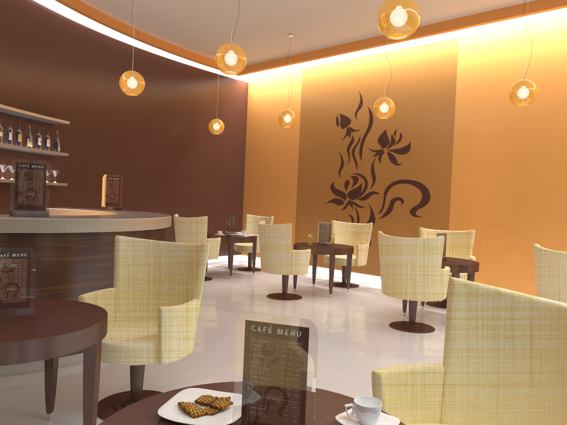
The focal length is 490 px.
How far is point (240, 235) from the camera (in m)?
8.200
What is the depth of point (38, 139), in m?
6.486
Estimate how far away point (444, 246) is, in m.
5.824
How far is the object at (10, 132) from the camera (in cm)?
603.3
